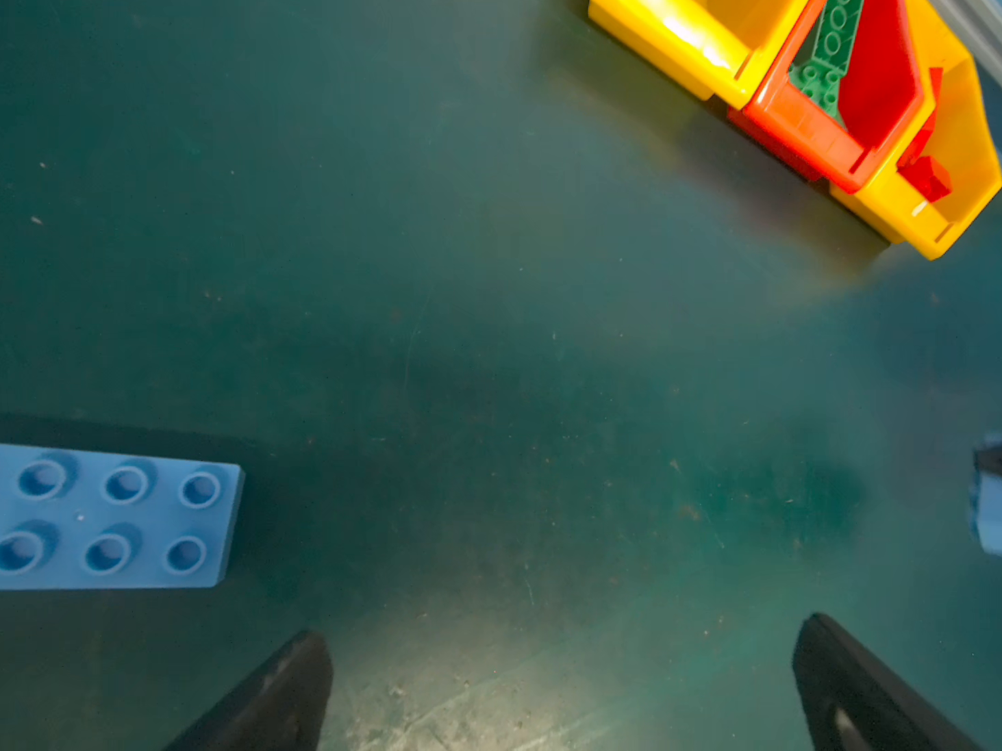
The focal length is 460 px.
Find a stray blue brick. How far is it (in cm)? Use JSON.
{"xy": [17, 515], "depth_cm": 11.0}
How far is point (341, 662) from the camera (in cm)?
15.1
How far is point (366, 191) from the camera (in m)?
0.19
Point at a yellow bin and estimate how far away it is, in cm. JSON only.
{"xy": [716, 36], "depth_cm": 27.6}
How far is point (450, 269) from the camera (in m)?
0.20
